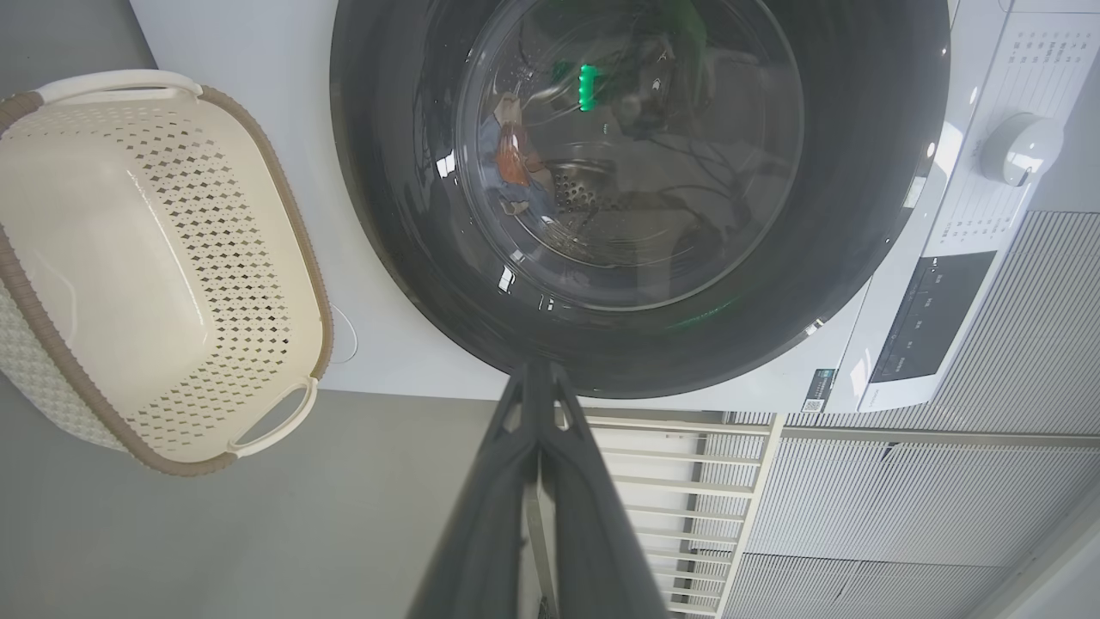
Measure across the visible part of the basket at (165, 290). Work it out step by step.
Actual size ~ 29.7 cm
Edge pixels: (165, 72), (165, 472)
Size in pixels = 472 - 72 = 400 px
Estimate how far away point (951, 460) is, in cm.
68.2
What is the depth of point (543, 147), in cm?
40.3
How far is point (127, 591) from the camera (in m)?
0.359
